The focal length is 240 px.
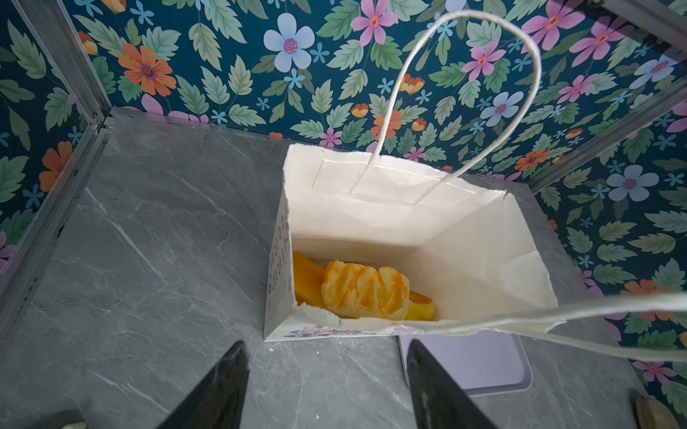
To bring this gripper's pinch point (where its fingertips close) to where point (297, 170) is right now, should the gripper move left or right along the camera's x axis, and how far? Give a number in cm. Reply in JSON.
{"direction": "left", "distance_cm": 2.6}

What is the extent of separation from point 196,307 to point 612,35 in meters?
0.85

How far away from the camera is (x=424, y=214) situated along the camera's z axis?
28.2 centimetres

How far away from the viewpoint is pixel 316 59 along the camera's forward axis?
1.468ft

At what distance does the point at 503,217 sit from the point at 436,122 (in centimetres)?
42.8

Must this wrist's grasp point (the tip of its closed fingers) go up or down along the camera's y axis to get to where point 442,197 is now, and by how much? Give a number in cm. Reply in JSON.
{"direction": "up", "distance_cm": 6.9}

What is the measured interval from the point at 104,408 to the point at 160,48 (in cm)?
49.7

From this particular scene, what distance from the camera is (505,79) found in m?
0.51

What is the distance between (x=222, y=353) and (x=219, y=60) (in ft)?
1.49

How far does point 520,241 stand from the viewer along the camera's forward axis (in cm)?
21.5

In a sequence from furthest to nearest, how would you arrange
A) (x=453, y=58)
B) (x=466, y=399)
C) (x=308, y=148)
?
(x=453, y=58), (x=308, y=148), (x=466, y=399)

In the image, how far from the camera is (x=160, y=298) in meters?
0.34

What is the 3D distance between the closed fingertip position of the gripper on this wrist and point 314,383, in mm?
308

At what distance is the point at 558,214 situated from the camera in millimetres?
749

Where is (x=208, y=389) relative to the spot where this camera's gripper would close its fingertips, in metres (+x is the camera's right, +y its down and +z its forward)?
(-0.034, -0.004, -0.025)

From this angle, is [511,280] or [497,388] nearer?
[511,280]

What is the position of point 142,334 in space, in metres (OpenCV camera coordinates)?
(-0.246, 0.144, 0.316)

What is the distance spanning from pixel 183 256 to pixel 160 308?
2.94 inches

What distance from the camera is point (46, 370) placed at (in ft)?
0.90

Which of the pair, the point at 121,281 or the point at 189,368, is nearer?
the point at 189,368

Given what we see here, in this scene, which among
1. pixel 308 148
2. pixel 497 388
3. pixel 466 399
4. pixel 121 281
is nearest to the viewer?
pixel 466 399

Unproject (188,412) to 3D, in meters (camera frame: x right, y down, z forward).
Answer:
(-0.036, 0.047, 0.062)

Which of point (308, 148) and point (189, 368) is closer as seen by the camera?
point (308, 148)

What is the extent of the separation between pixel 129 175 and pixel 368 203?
0.42 metres

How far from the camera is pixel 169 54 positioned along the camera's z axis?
0.42 m

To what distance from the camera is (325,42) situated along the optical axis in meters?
0.42

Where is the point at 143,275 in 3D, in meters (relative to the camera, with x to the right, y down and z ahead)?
(-0.268, 0.080, 0.347)
